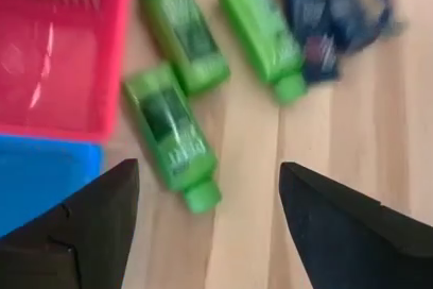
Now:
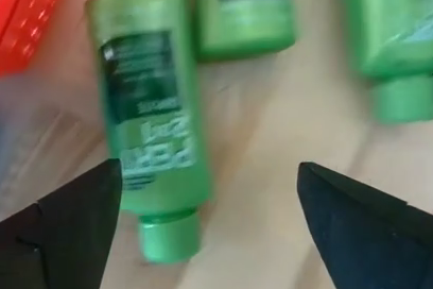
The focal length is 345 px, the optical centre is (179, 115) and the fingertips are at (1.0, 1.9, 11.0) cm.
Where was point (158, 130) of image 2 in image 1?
[181, 137]
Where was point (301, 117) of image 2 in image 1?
[245, 112]
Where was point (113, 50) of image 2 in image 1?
[143, 104]
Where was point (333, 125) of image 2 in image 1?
[262, 113]
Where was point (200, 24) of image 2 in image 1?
[182, 79]
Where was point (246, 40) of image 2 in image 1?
[207, 79]
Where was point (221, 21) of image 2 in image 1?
[193, 73]
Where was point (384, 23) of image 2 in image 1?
[268, 56]
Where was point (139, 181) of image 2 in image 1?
[181, 166]
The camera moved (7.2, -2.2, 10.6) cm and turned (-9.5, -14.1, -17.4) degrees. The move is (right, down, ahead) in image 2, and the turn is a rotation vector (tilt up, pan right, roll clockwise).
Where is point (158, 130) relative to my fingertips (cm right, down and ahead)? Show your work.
Same point in image 1: (181, 137)
Lens distortion: small
With the camera's turn undone = (181, 137) rotated by (9.5, 14.1, 17.4) degrees = (269, 93)
Shift in x = 269 - 158 = 111 px
Pixels from centre = 269 - 179 = 90 px
Depth = (focal length * move right - pixels from centre * move ahead) / shift = (345 * 7.2 - 90 * 10.6) / 111 = (2484 - 954) / 111 = 1530 / 111 = 13.8 cm
Right of the camera = (x - centre x) * depth / focal length = (158 - 179) * 13.8 / 345 = -0.8 cm
Down from the camera = (y - centre y) * depth / focal length = (130 - 115) * 13.8 / 345 = 0.6 cm
Offset = (right, down, depth) - fingertips = (-0.8, 0.6, 13.8) - (1.0, 1.9, 11.0) = (-1.8, -1.3, 2.8) cm
Would closing now pinch that exact spot? no
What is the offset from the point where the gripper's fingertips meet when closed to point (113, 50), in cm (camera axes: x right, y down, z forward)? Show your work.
Same point in image 1: (143, 104)
Lens distortion: small
With the camera's turn undone = (143, 104) rotated by (9.5, 14.1, 17.4) degrees = (241, 49)
Shift in x = 241 - 113 = 128 px
Pixels from centre = 241 - 179 = 62 px
Depth = (focal length * move right - pixels from centre * move ahead) / shift = (345 * 7.2 - 62 * 10.6) / 128 = (2484 - 657.2) / 128 = 1826.8 / 128 = 14.3 cm
Right of the camera = (x - centre x) * depth / focal length = (113 - 179) * 14.3 / 345 = -2.7 cm
Down from the camera = (y - centre y) * depth / focal length = (50 - 115) * 14.3 / 345 = -2.7 cm
Offset = (right, down, depth) - fingertips = (-2.7, -2.7, 14.3) - (1.0, 1.9, 11.0) = (-3.7, -4.6, 3.3) cm
Would closing now pinch that exact spot? no
